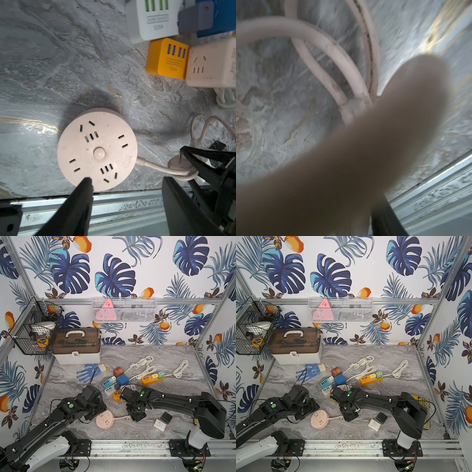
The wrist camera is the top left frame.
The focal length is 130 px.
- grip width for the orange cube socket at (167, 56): 0.063 m
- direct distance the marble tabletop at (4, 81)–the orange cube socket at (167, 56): 0.201 m
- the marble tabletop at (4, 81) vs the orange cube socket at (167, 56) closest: the marble tabletop
